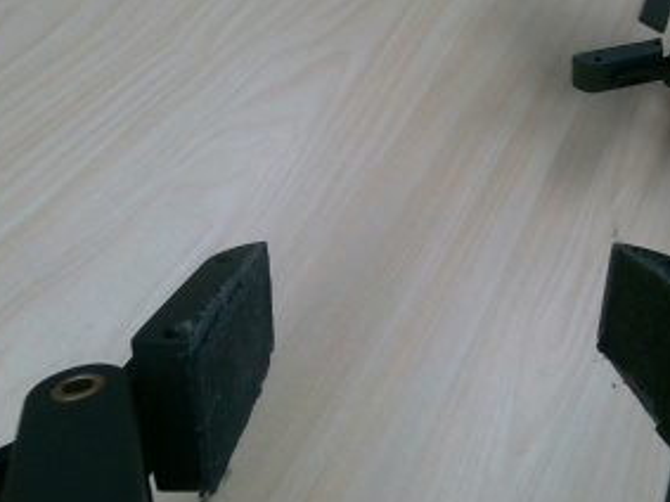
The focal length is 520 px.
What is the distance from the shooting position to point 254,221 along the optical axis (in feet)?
0.78

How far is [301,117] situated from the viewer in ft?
0.87

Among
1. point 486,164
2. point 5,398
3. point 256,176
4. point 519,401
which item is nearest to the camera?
point 5,398

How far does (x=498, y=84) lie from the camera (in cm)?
29.8

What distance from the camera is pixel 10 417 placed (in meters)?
0.19

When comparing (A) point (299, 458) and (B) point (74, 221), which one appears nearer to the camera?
(A) point (299, 458)

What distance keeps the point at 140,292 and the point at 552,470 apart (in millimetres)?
187

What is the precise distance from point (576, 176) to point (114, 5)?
263 mm

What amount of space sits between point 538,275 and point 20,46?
0.892 ft

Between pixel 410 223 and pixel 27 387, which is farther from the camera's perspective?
pixel 410 223

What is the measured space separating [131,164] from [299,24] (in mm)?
125

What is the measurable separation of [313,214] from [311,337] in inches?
2.31

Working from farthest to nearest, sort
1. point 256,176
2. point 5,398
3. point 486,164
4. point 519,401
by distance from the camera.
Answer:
point 486,164 > point 256,176 > point 519,401 > point 5,398

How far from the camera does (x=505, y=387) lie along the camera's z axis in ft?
0.73

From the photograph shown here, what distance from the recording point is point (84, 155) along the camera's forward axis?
0.24 meters

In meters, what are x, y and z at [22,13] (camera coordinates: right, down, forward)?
(-0.151, -0.116, 0.265)

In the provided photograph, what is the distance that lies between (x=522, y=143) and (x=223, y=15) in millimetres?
179

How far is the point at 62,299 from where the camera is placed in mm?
212

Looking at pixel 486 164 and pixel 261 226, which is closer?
pixel 261 226

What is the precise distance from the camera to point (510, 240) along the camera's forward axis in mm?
253

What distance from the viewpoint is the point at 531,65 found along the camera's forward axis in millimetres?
309

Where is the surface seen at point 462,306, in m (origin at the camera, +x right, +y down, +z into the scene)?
(0.060, 0.026, 0.235)

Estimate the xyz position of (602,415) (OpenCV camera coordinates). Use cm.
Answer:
(12.2, 7.5, 22.3)
